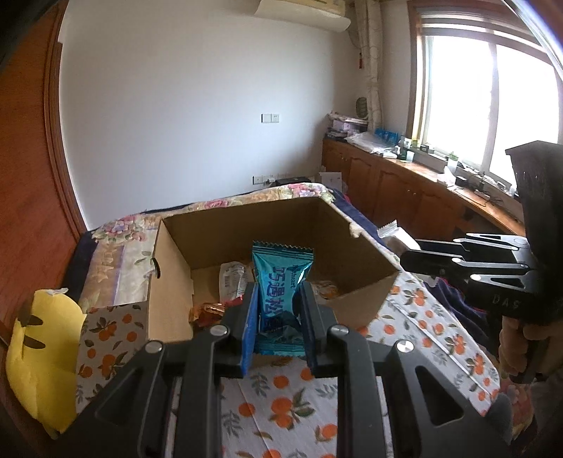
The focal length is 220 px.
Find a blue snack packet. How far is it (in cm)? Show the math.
Position in the image: (280, 266)
Edges: (282, 245), (282, 327)
Size in pixels = 327 − 245 = 82 px
Real size ≈ 4.9 cm
Distance = focal length × real size ÷ size in pixels = 220 × 4.9 ÷ 82 = 13.1 cm
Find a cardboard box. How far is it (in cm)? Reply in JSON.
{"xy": [196, 242], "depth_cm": 37.3}
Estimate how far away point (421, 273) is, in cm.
13.9
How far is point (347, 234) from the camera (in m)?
0.348
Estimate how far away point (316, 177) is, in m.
2.093
